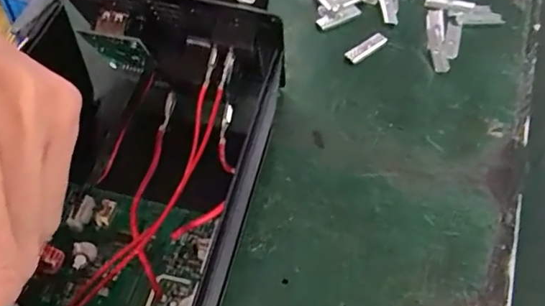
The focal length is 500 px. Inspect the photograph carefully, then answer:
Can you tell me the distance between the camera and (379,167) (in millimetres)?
253

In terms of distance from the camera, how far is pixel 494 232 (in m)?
0.238

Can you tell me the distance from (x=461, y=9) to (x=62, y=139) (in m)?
0.264

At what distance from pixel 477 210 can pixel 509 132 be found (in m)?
0.059

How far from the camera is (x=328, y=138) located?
0.870 feet

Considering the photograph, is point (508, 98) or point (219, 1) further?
point (508, 98)

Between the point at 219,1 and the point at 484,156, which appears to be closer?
the point at 219,1

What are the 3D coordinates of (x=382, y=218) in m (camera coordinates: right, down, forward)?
(0.052, 0.031, 0.238)

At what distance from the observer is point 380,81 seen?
0.290 m

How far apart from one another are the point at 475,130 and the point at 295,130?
0.097 m

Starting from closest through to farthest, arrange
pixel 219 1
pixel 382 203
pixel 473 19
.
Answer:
pixel 219 1
pixel 382 203
pixel 473 19

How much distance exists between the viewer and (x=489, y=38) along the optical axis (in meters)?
0.316

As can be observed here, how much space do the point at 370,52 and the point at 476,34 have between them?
2.82 inches

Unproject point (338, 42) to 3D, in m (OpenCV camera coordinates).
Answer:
(0.040, -0.067, 0.308)

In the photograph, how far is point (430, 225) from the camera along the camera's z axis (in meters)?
0.236

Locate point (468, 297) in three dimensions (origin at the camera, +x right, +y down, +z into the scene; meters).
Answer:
(0.086, 0.063, 0.217)

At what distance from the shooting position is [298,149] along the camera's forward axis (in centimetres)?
25.9

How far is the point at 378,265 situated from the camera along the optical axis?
0.737 ft

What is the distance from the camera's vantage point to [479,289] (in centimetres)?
22.1

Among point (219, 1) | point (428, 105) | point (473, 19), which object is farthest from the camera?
point (473, 19)

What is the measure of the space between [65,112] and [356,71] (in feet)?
0.596

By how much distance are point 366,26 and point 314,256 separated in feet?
0.526
